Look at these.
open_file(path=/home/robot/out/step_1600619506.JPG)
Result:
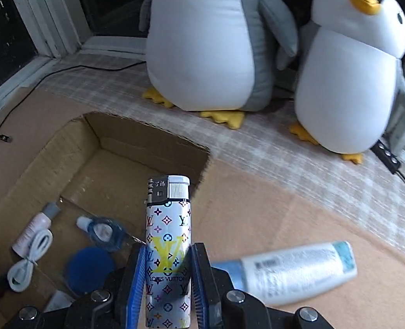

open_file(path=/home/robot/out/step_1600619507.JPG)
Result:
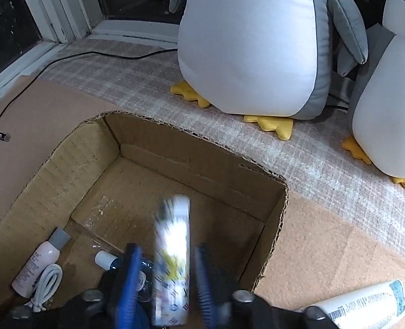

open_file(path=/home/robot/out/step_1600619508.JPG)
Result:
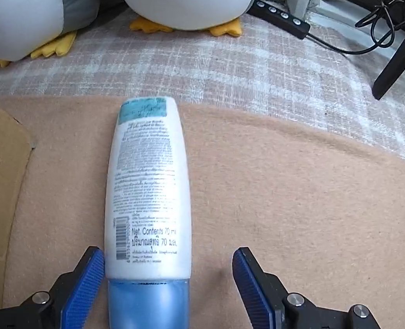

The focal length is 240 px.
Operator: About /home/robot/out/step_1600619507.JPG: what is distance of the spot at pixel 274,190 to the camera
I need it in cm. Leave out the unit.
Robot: 15.1
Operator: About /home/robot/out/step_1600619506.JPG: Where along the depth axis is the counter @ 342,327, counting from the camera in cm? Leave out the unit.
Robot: 15.7
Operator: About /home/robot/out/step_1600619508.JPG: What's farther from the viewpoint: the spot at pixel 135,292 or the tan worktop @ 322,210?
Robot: tan worktop @ 322,210
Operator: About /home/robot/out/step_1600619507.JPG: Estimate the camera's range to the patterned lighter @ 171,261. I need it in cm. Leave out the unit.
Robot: 13.0
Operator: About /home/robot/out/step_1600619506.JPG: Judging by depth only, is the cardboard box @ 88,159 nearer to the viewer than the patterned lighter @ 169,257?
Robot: no
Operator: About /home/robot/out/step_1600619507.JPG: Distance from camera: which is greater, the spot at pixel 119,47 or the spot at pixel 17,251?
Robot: spot at pixel 119,47
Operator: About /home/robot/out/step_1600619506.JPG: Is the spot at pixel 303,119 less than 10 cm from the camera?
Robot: no
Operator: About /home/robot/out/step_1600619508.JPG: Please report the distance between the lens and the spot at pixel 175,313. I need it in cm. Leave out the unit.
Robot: 10.1
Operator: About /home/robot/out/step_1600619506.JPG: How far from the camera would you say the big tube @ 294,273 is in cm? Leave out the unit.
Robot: 17.0
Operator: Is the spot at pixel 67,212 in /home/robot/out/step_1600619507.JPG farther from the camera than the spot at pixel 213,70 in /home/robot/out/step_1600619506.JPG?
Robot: no
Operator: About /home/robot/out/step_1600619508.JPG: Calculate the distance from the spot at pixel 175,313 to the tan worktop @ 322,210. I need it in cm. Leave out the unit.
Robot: 11.0
